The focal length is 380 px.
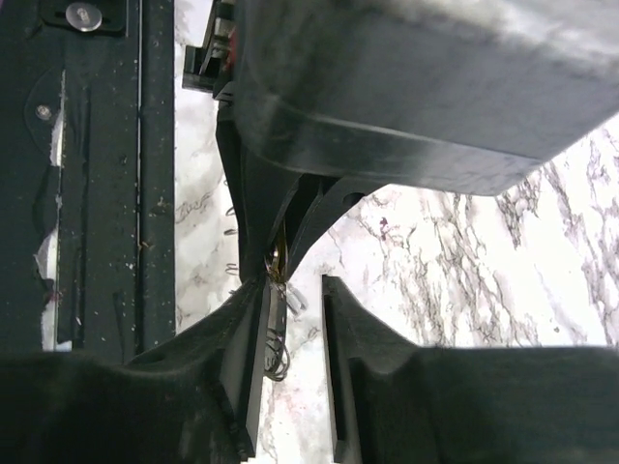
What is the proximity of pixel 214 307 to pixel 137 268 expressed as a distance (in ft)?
0.248

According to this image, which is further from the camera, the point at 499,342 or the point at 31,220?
the point at 499,342

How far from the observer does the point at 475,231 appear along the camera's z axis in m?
0.429

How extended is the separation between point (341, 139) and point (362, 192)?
0.093 metres

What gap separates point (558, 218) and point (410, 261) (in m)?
0.219

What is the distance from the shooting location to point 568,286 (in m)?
0.451

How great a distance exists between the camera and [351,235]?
0.388 metres

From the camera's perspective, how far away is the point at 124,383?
0.041 metres

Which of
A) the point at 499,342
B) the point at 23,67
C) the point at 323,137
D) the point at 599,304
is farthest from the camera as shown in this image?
the point at 599,304

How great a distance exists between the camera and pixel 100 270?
0.321 meters

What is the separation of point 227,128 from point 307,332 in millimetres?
242

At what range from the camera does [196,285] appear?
1.109 feet

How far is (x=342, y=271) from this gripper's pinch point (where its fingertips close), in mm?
232

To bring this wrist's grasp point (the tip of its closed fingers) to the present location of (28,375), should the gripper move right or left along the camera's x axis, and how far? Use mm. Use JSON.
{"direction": "left", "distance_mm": 18}

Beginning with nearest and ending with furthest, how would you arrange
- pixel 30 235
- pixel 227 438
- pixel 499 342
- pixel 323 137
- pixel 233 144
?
1. pixel 323 137
2. pixel 227 438
3. pixel 233 144
4. pixel 30 235
5. pixel 499 342

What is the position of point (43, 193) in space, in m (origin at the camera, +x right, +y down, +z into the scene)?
(-0.228, -0.035, 0.317)

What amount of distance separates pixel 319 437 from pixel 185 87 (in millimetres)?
313

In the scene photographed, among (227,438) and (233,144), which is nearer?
(227,438)

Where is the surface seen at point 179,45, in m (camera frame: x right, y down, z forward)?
(-0.134, -0.190, 0.377)

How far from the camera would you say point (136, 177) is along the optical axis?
346mm

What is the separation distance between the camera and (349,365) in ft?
0.209

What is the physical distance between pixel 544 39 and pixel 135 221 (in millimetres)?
355

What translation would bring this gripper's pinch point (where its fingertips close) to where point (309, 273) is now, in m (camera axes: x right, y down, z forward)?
(0.003, 0.018, 0.219)

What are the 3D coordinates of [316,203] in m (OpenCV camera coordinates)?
(0.002, -0.011, 0.136)

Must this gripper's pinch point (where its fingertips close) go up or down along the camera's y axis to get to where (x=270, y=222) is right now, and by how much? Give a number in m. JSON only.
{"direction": "up", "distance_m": 0.024}

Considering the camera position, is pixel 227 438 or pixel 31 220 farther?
pixel 31 220

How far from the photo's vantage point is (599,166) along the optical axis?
0.504 meters
